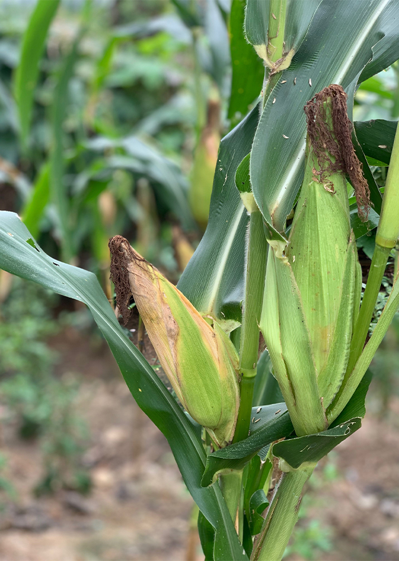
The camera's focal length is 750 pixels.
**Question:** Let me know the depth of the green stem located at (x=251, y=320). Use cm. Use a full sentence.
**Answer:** The distance from the camera to the green stem located at (x=251, y=320) is 54.1 cm.

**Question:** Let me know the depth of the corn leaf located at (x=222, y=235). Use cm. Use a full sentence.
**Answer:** The distance from the camera to the corn leaf located at (x=222, y=235) is 60.8 cm.

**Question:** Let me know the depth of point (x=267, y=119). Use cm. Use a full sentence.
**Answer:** The distance from the camera to point (x=267, y=119) is 52.2 cm.

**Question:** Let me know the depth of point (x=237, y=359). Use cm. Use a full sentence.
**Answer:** The distance from the camera to point (x=237, y=359) is 54.6 cm.

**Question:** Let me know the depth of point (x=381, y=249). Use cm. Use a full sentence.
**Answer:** The distance from the camera to point (x=381, y=249) is 50.6 cm.

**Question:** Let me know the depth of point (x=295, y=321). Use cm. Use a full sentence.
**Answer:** The distance from the camera to point (x=295, y=321) is 50.1 cm.

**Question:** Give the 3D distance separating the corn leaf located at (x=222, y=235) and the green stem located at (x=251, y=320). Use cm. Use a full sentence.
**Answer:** Going straight from the corn leaf located at (x=222, y=235) to the green stem located at (x=251, y=320) covers 9.6 cm.

